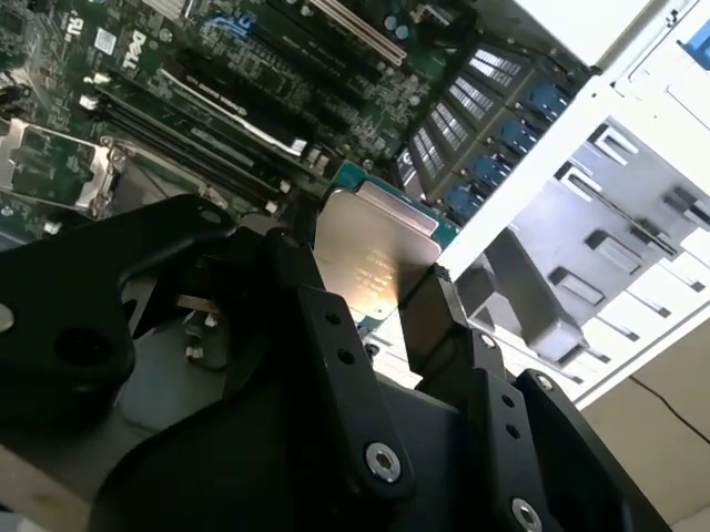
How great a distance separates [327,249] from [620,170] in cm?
33.0

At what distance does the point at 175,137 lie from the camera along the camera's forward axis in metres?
0.327

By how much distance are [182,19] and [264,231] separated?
243 millimetres

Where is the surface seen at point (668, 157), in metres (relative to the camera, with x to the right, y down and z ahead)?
(0.270, -0.092, 0.372)

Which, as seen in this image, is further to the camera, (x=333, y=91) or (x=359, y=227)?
(x=333, y=91)

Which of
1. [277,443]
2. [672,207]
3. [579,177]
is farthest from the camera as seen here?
[672,207]

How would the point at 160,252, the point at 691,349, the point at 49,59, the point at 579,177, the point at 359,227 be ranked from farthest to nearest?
the point at 691,349
the point at 579,177
the point at 49,59
the point at 359,227
the point at 160,252

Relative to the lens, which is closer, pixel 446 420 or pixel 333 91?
pixel 446 420

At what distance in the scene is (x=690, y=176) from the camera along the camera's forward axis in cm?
38.1

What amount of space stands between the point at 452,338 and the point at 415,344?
19mm

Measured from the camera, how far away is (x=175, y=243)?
0.094 meters

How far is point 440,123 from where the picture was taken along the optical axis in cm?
28.4

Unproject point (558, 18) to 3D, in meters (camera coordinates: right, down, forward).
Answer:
(0.077, -0.093, 0.163)

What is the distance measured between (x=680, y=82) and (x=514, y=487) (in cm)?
39.8

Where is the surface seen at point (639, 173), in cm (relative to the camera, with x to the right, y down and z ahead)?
(24.2, -7.8, 36.8)

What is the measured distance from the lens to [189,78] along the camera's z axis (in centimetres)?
24.4

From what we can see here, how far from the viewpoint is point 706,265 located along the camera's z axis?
43.0 centimetres

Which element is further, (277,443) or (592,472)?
(592,472)

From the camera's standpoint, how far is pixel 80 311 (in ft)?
0.215

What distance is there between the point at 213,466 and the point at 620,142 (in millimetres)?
372

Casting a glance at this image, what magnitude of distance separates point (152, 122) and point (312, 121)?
117 millimetres

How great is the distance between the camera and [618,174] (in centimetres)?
36.8

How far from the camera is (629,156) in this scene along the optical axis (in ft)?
1.102
